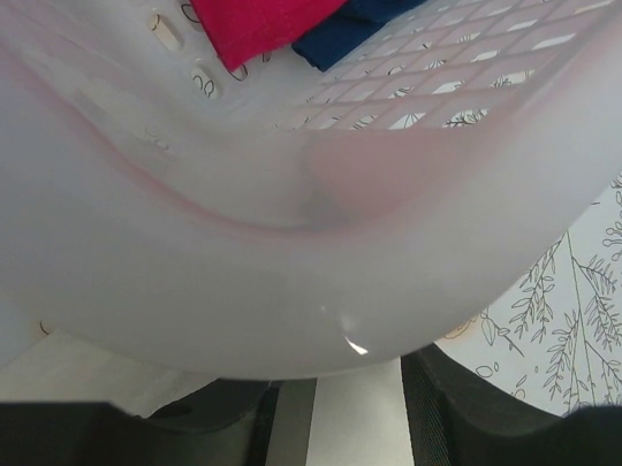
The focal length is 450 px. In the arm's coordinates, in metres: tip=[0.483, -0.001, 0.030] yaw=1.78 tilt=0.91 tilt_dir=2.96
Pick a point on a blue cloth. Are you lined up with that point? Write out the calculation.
Blue cloth: pixel (362, 15)
Going straight down, the gripper lands at: (343, 325)
Error right in the picture ≈ -0.003 m
Error up in the picture ≈ 0.097 m
Picture right, in the arm's axes = (cos(yaw), sin(yaw)) = (cos(1.78), sin(1.78)) = (-0.208, 0.978)
Picture up, in the arm's axes = (-sin(yaw), cos(yaw)) = (-0.978, -0.208)
Move = error right × picture right + error up × picture up = -0.003 × (-0.208, 0.978) + 0.097 × (-0.978, -0.208) = (-0.094, -0.023) m
Target = tip + move = (0.483, -0.001) + (-0.094, -0.023) = (0.389, -0.024) m
Length of the move = √((-0.094)² + (-0.023)²) = 0.097 m
Lined up (within 0.02 m)? 0.097 ≥ 0.02, so no
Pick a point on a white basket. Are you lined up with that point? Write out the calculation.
White basket: pixel (228, 253)
Going straight down, the gripper lands at: (343, 325)
Error right in the picture ≈ -0.056 m
Error up in the picture ≈ 0.026 m
Picture right, in the arm's axes = (cos(yaw), sin(yaw)) = (cos(1.78), sin(1.78)) = (-0.208, 0.978)
Picture up, in the arm's axes = (-sin(yaw), cos(yaw)) = (-0.978, -0.208)
Move = error right × picture right + error up × picture up = -0.056 × (-0.208, 0.978) + 0.026 × (-0.978, -0.208) = (-0.014, -0.060) m
Target = tip + move = (0.483, -0.001) + (-0.014, -0.060) = (0.469, -0.061) m
Length of the move = √((-0.014)² + (-0.060)²) = 0.062 m
Lined up (within 0.02 m)? 0.062 ≥ 0.02, so no
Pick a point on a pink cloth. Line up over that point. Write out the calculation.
Pink cloth: pixel (247, 27)
Going straight down, the gripper lands at: (343, 325)
Error right in the picture ≈ -0.037 m
Error up in the picture ≈ 0.086 m
Picture right, in the arm's axes = (cos(yaw), sin(yaw)) = (cos(1.78), sin(1.78)) = (-0.208, 0.978)
Picture up, in the arm's axes = (-sin(yaw), cos(yaw)) = (-0.978, -0.208)
Move = error right × picture right + error up × picture up = -0.037 × (-0.208, 0.978) + 0.086 × (-0.978, -0.208) = (-0.076, -0.054) m
Target = tip + move = (0.483, -0.001) + (-0.076, -0.054) = (0.407, -0.055) m
Length of the move = √((-0.076)² + (-0.054)²) = 0.093 m
Lined up before the move (within 0.02 m)? 0.093 ≥ 0.02, so no
